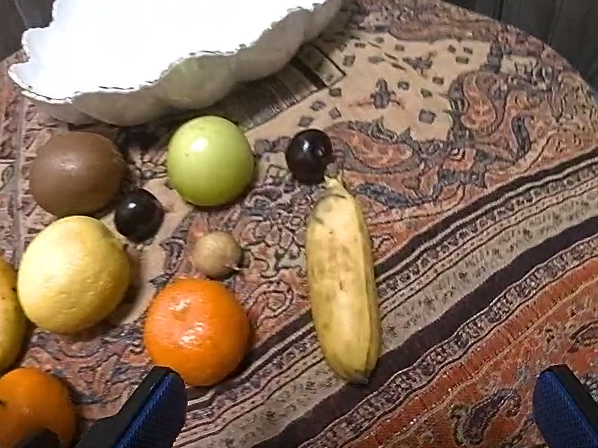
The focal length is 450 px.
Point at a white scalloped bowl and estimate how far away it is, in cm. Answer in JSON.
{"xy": [193, 20], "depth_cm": 35.4}
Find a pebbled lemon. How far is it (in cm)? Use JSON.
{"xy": [73, 278], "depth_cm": 16.9}
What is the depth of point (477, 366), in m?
0.183
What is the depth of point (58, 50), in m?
0.302
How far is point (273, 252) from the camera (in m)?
0.222
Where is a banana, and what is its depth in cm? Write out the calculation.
Position in the image: (338, 251)
Endpoints: (308, 284), (374, 276)
Size in pixels = sqrt((374 - 308)^2 + (284 - 276)^2) = 66 px
True size: about 2.8 cm
Distance = focal length * true size / size in pixels = 450 * 2.8 / 66 = 19.1 cm
